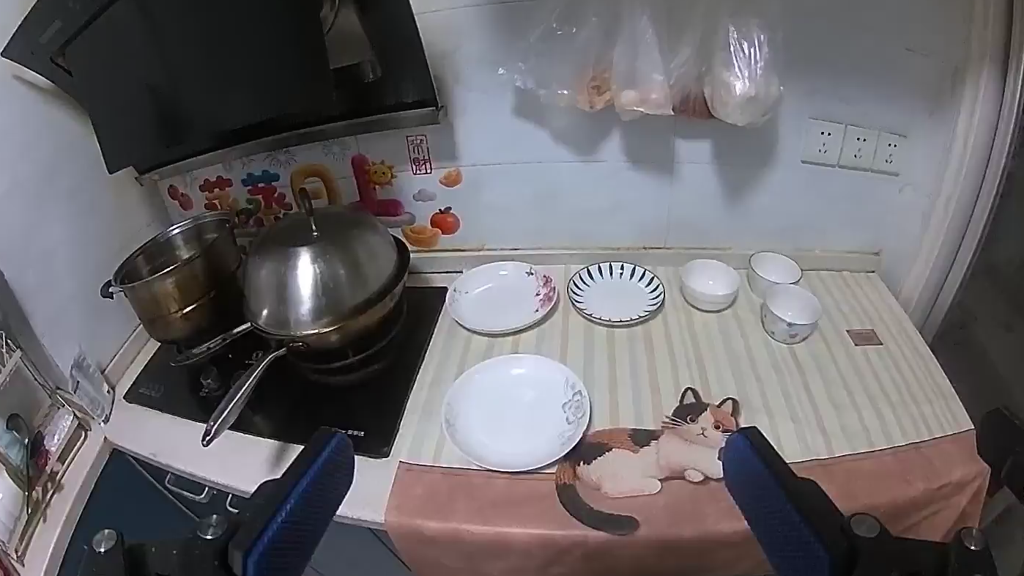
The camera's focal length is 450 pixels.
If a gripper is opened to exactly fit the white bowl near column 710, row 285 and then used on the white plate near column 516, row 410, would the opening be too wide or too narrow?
too narrow
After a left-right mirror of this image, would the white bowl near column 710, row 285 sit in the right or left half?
left
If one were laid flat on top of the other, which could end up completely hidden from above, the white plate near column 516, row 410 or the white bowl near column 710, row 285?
the white bowl
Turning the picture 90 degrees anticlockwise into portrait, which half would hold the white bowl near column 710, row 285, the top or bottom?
top
